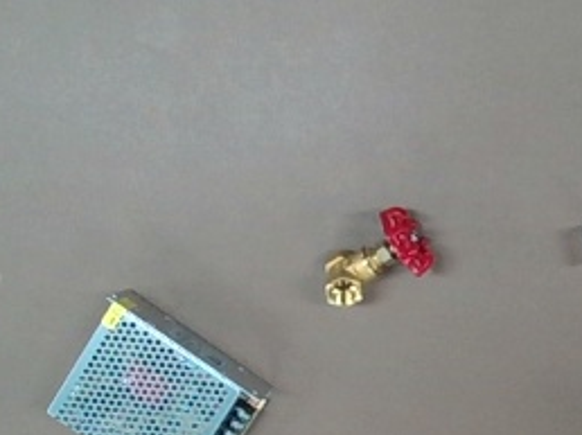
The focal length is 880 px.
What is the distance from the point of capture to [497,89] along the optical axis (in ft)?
1.953

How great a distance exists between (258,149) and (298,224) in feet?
0.196

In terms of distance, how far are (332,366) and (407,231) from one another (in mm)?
126

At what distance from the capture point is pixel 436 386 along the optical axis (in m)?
0.619

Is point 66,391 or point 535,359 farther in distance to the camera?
point 66,391

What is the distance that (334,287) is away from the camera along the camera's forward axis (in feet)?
1.963

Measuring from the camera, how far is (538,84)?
1.931ft

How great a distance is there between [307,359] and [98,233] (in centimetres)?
17.9

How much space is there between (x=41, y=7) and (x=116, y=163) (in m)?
0.120

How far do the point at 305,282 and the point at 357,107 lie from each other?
130 millimetres

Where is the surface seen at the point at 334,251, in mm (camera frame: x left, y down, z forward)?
(-32, 25, 628)

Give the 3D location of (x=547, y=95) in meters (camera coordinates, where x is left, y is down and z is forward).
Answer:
(-0.175, -0.083, 0.588)

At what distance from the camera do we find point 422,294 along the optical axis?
2.023 ft

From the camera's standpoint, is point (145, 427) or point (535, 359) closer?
point (535, 359)

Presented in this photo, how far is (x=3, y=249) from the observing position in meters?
0.684

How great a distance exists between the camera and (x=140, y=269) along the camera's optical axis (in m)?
0.661

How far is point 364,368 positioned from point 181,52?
0.259m

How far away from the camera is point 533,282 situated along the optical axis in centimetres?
59.8

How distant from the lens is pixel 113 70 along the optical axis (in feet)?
2.147

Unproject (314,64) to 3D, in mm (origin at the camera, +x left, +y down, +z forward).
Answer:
(-18, -105, 622)
